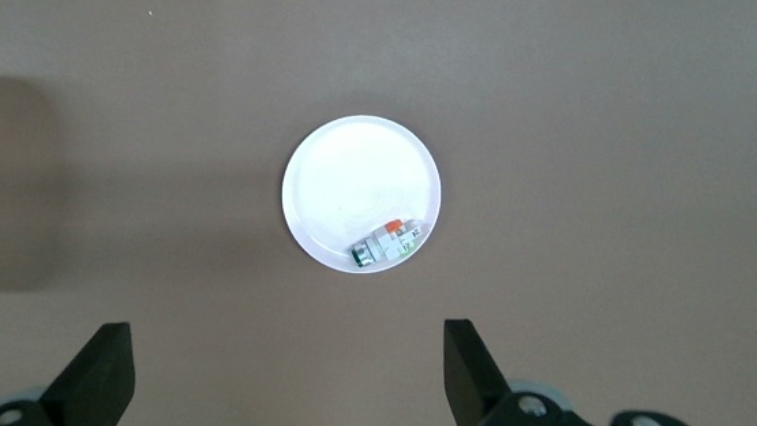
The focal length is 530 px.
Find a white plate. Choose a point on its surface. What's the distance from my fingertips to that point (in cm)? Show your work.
Where the fingertips would meet: at (288, 331), depth ≈ 16.4 cm
White plate: at (334, 178), depth ≈ 62.5 cm
Ahead = object depth − fingertip depth = 62.5 − 16.4 = 46.1 cm
Right of the fingertips ≈ 2.4 cm
Down from the fingertips ≈ -1.3 cm
Straight-line distance = √(ahead² + right² + down²) = √(46.1² + 2.4² + (-1.3)²) = 46.2 cm
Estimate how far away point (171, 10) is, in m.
0.612
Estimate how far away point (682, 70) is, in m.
0.625
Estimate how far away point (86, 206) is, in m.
0.626
